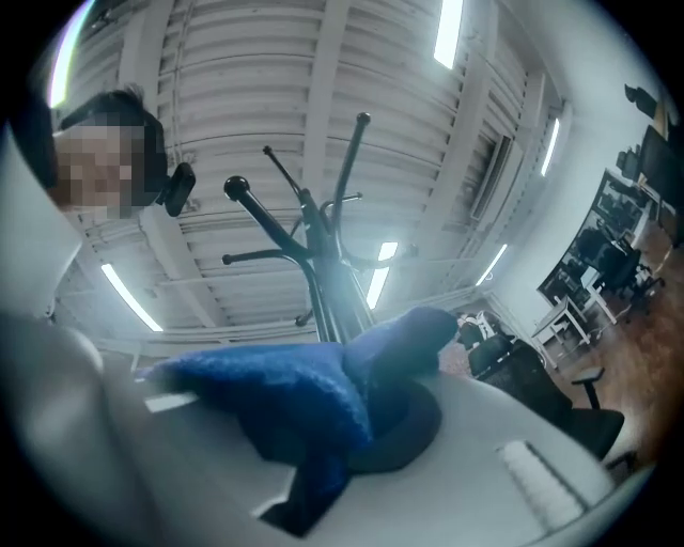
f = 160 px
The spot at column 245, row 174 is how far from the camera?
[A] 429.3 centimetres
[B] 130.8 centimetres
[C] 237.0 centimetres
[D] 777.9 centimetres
[B] 130.8 centimetres
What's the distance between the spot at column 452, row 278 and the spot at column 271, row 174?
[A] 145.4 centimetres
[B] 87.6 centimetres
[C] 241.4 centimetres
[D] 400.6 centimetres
[D] 400.6 centimetres
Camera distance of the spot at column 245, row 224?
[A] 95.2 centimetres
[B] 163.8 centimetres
[B] 163.8 centimetres
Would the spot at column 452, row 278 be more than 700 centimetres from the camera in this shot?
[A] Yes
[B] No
[B] No
